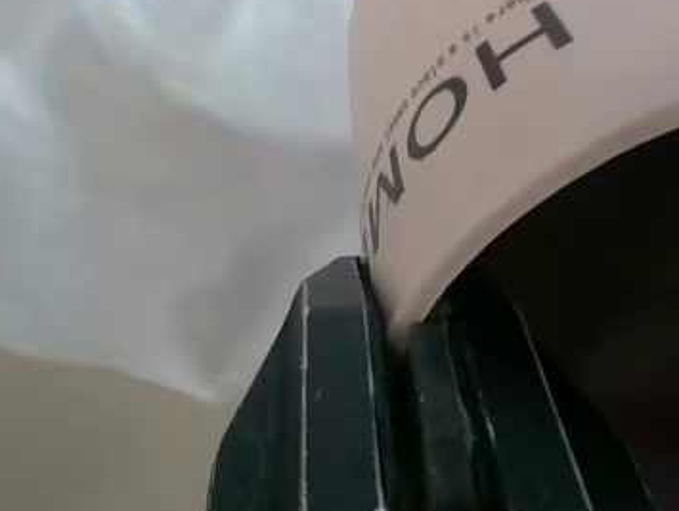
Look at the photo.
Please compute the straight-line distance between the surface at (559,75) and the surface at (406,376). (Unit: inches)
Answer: 1.2 in.
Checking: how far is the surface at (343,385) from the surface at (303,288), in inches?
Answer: 0.7 in.
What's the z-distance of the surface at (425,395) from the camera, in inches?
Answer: 2.6 in.
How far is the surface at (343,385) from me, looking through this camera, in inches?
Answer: 2.5 in.
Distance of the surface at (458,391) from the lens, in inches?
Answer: 2.6 in.
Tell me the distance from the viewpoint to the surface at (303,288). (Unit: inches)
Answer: 3.1 in.
